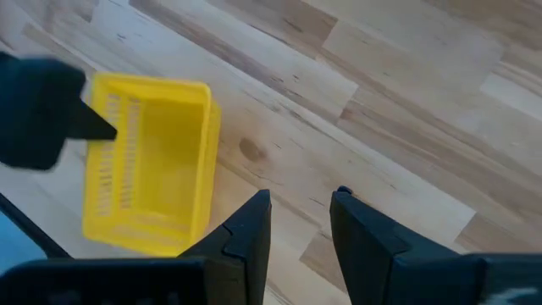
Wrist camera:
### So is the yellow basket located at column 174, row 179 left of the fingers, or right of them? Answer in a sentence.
Relative to my fingers, the yellow basket located at column 174, row 179 is on my left.

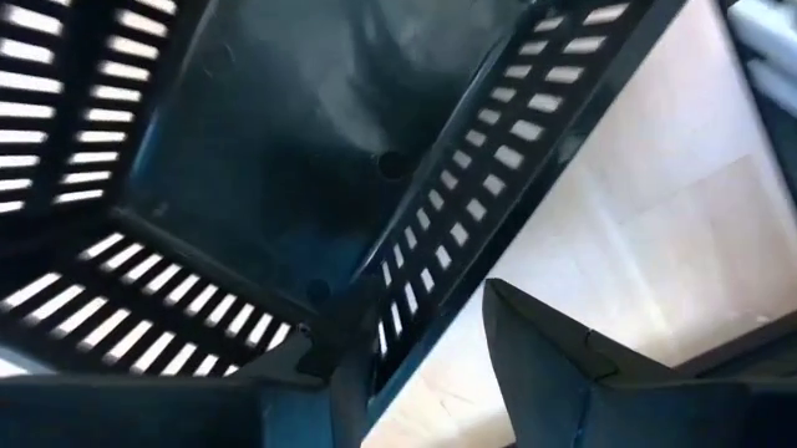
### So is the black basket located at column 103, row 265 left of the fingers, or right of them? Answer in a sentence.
Relative to my fingers, the black basket located at column 103, row 265 is on my left.

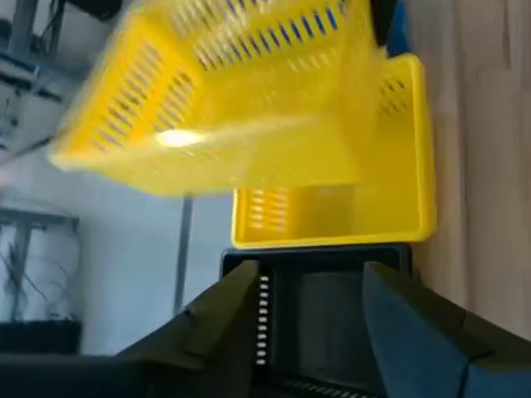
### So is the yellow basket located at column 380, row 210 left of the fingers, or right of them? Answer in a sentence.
Relative to my fingers, the yellow basket located at column 380, row 210 is on my right.

